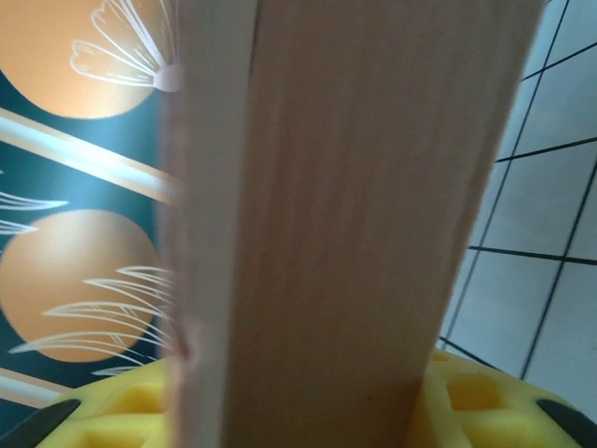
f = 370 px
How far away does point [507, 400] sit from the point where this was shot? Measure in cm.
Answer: It's roughly 6.4 centimeters from the lens.
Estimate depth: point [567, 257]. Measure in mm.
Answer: 274 millimeters.
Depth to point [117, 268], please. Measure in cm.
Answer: 55.1 centimeters or so.
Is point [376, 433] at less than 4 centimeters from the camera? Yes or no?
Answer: no
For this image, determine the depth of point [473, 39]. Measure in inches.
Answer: It's 2.1 inches away.
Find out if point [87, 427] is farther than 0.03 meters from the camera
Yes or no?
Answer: yes
